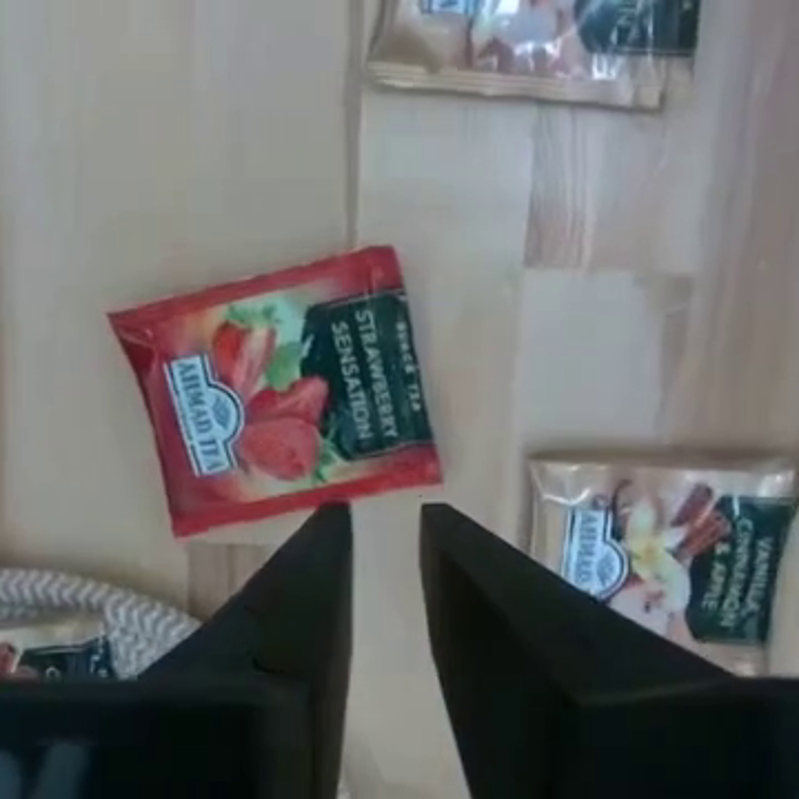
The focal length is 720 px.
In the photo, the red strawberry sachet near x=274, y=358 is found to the left of the gripper.
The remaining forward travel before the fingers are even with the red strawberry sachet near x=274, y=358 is 87 mm.
